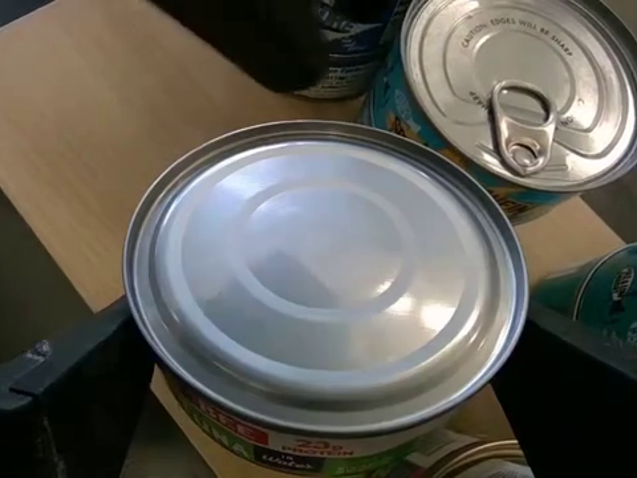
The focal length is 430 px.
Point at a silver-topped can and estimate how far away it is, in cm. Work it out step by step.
Position in the image: (327, 284)
Opposite edges: (196, 149), (442, 418)
Size in the image = sqrt((442 - 196)^2 + (418 - 149)^2) = 365 px
True size ≈ 7.7 cm
Distance from the camera = focal length * true size / size in the image = 430 * 7.7 / 365 = 9.1 cm
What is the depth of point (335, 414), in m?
0.076
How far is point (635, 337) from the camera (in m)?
0.121
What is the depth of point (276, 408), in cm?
7.6
